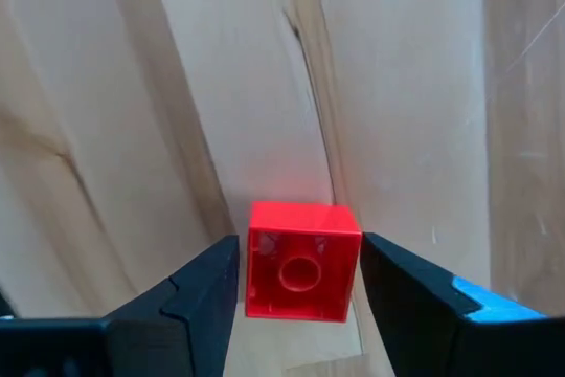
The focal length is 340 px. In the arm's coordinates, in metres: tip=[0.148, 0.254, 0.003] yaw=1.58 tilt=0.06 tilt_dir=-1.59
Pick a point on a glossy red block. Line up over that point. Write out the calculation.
Glossy red block: at (304, 236)
Where the gripper would land: (303, 246)
Offset right in the picture ≈ -0.001 m
Offset up in the picture ≈ 0.009 m
Picture right, in the arm's axes = (cos(yaw), sin(yaw)) = (cos(1.58), sin(1.58)) = (-0.009, 1.000)
Picture up, in the arm's axes = (-sin(yaw), cos(yaw)) = (-1.000, -0.009)
Move = offset right · picture right + offset up · picture up = -0.001 · (-0.009, 1.000) + 0.009 · (-1.000, -0.009) = (-0.009, -0.001) m
New position = tip + move = (0.148, 0.254) + (-0.009, -0.001) = (0.139, 0.253) m
Distance to move = √((-0.009)² + (-0.001)²) = 0.009 m
Lined up already (within 0.02 m)? 0.009 < 0.02, so yes
